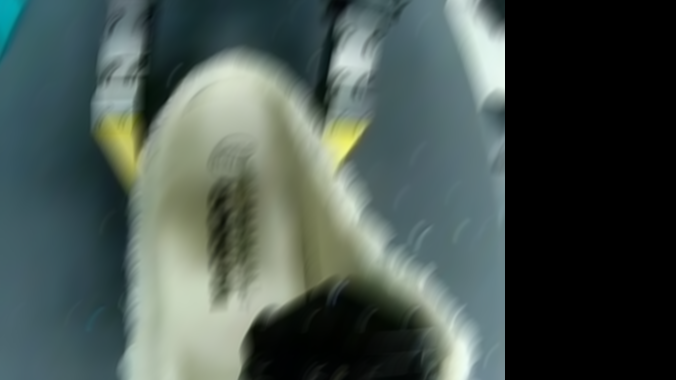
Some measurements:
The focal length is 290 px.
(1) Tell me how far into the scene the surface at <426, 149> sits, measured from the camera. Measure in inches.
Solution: Maybe 7.2 in.
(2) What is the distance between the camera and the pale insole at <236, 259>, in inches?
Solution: Somewhere near 5.0 in.
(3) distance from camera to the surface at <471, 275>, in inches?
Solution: Roughly 6.9 in.
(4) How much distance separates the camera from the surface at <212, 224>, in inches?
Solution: Around 5.0 in.
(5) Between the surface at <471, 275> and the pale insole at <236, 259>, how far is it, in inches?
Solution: Around 7.3 in, point to point.
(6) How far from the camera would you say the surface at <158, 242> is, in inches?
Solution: 4.6 in from the camera.
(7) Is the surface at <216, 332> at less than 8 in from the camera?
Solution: yes
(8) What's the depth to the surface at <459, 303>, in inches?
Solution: Close to 6.7 in.
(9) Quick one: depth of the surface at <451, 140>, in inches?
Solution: About 7.4 in.
